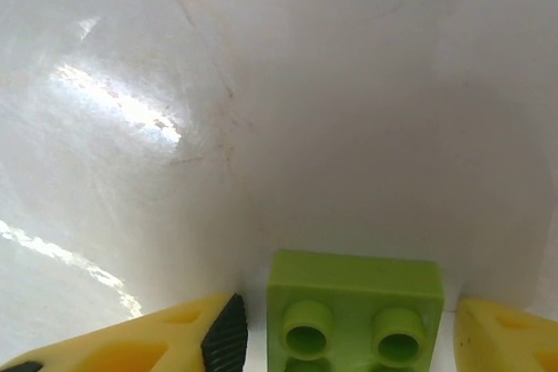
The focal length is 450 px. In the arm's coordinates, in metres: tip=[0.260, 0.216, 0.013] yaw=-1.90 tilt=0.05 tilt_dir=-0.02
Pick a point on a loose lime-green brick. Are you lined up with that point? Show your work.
Loose lime-green brick: at (353, 340)
Going straight down, the gripper lands at: (349, 316)
Gap right in the image: about 0.001 m
Gap up in the image: about 0.004 m
Image right, in the arm's axes = (cos(yaw), sin(yaw)) = (cos(-1.90), sin(-1.90)) = (-0.323, -0.946)
Image up, in the arm's axes = (-sin(yaw), cos(yaw)) = (0.946, -0.323)
Move = gap right * image right + gap up * image up = 0.001 * (-0.323, -0.946) + 0.004 * (0.946, -0.323) = (0.003, -0.002) m
Goal = tip + move = (0.260, 0.216) + (0.003, -0.002) = (0.263, 0.214) m
Distance to move = sqrt(0.003^2 + (-0.002)^2) = 0.004 m
Lined up (within 0.02 m)? 0.004 < 0.02, so yes
